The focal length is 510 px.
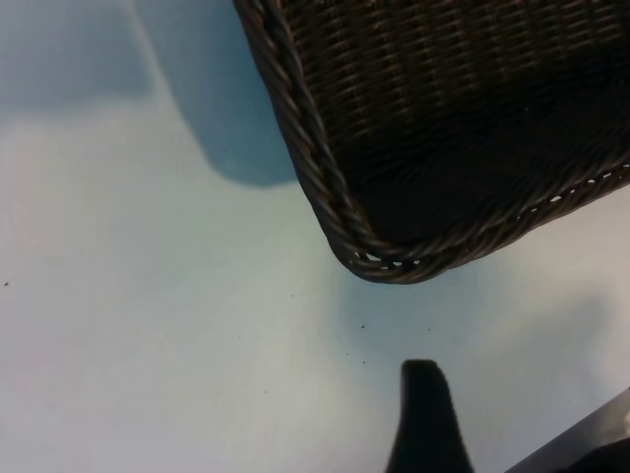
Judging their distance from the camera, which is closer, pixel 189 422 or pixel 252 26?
pixel 252 26

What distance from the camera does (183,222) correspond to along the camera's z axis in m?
0.343

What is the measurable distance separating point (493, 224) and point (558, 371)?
0.304m

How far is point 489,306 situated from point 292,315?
18.0cm

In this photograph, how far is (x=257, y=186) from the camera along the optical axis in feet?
1.161

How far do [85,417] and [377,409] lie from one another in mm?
225

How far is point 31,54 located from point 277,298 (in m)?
0.218

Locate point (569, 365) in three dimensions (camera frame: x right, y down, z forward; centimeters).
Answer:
(24.1, 13.7, 49.7)

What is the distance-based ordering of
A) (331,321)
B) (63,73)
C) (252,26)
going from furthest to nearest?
(331,321), (63,73), (252,26)

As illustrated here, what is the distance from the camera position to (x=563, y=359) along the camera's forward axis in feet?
1.616

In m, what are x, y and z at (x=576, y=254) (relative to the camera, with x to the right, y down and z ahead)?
(0.234, 0.029, 0.469)

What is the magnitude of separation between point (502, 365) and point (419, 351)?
0.302 feet

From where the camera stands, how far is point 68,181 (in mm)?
314

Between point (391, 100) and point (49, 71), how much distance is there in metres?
0.211

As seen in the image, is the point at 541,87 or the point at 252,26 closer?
the point at 252,26

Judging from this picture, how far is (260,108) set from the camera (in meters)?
0.343

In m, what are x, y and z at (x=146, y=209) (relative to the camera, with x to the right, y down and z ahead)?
(-0.114, -0.009, 0.333)

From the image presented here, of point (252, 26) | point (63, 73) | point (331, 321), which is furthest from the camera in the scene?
point (331, 321)

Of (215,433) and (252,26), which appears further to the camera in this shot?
(215,433)

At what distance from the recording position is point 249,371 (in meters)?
0.383

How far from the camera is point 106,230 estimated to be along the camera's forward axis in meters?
0.328

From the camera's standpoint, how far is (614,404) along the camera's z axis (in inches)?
21.03

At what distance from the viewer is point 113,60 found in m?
0.308
